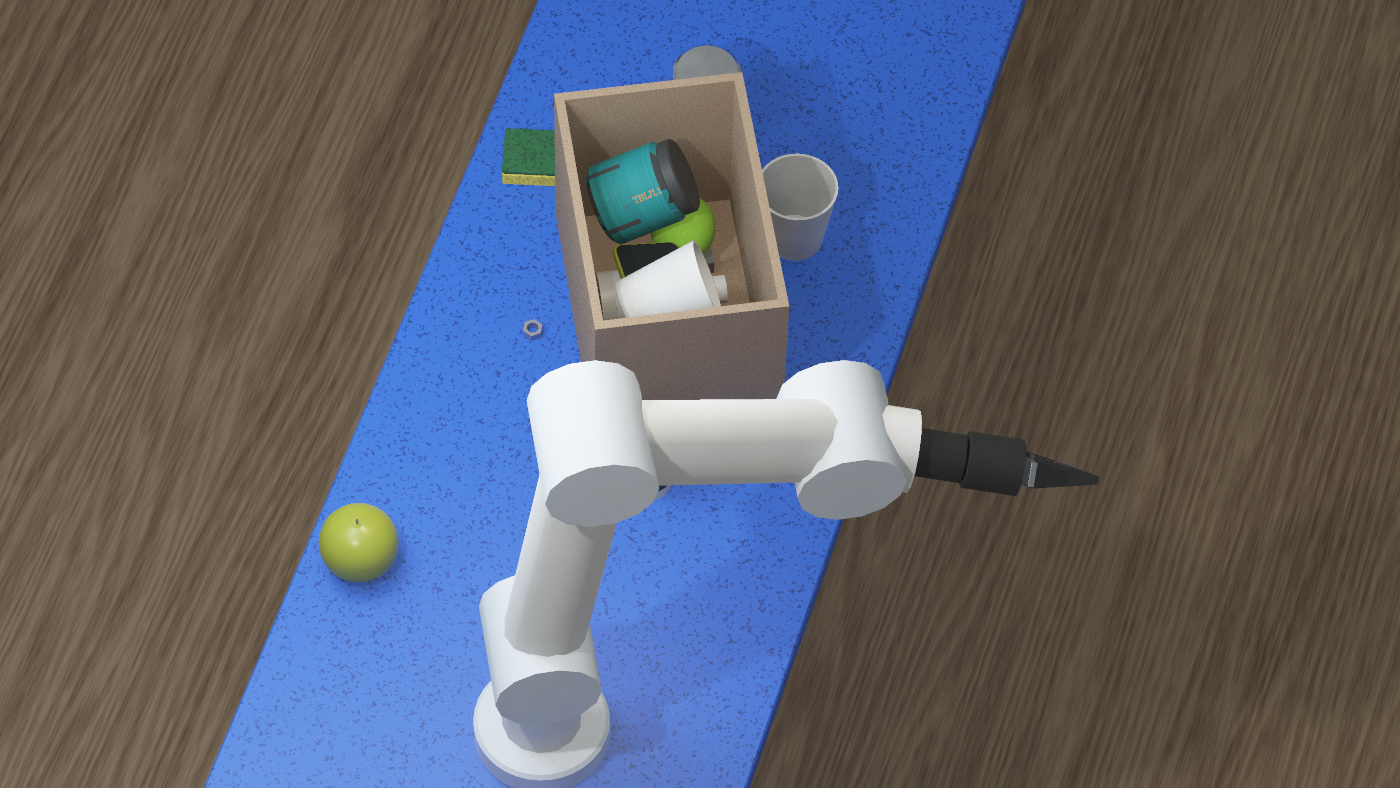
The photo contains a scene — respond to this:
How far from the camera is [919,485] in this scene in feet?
18.578

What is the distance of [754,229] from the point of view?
15.842 ft

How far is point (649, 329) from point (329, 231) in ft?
4.087

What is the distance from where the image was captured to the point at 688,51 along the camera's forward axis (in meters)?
5.002

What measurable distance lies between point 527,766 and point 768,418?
521 mm

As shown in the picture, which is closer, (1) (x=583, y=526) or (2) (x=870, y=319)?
(1) (x=583, y=526)

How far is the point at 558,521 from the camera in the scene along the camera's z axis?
4.264 metres

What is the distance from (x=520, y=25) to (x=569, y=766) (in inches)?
65.60

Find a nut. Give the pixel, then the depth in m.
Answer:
[532, 334], 4.918 m

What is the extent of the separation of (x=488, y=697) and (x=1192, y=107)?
1722 mm

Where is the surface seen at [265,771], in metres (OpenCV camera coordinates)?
(-0.438, 0.380, 4.639)

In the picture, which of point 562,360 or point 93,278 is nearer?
point 562,360

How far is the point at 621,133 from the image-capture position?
4893 mm

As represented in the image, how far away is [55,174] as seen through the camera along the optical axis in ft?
19.329

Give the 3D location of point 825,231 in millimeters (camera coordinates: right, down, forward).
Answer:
(136, -176, 4974)

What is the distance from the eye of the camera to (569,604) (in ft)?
14.363

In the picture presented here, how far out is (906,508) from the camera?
18.518ft

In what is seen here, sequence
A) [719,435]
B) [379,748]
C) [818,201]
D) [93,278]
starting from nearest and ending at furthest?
[719,435], [379,748], [818,201], [93,278]
